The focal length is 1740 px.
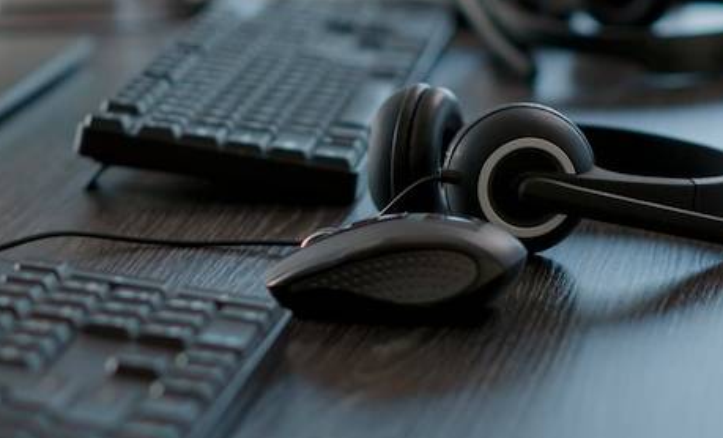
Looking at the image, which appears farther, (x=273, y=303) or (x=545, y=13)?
(x=545, y=13)

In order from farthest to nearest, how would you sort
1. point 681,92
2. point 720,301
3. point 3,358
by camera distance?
point 681,92 > point 720,301 > point 3,358

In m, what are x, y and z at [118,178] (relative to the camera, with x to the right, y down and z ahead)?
(-0.14, -0.02, 1.01)

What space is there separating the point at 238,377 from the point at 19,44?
0.68m

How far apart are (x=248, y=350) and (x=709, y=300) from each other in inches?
9.3

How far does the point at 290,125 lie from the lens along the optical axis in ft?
3.34

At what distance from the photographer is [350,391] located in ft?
2.35

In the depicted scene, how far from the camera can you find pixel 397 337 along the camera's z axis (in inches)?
30.6

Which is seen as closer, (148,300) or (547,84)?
(148,300)

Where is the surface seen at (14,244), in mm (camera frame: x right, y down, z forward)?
(-180, 14, 892)

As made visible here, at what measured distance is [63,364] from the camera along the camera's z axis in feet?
2.22

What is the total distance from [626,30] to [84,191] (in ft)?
1.55

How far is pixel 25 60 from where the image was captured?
125 centimetres

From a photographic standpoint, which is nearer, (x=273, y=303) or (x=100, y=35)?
(x=273, y=303)

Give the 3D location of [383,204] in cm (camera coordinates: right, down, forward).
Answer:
(1, -1, 90)

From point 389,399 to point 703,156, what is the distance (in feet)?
1.10

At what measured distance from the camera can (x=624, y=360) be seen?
29.6 inches

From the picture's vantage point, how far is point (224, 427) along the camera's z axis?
0.67 m

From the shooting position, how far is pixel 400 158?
2.91ft

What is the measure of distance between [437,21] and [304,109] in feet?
1.01

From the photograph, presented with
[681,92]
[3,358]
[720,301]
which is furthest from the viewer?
[681,92]

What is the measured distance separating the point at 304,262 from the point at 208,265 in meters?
0.09

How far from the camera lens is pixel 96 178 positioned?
3.29 feet
